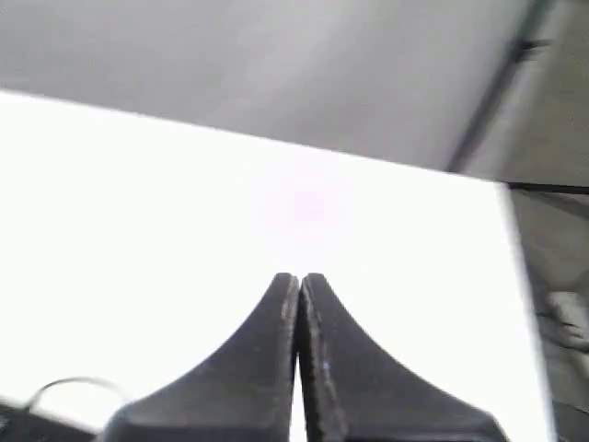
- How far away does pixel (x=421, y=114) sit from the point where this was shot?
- approximately 95.9 cm
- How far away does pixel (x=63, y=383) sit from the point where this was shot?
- approximately 41.1 cm
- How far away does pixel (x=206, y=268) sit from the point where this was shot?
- approximately 47.8 cm
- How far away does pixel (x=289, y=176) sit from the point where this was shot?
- approximately 55.2 cm
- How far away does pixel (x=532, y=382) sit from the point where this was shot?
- approximately 42.8 cm
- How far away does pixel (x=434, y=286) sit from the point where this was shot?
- approximately 47.9 cm
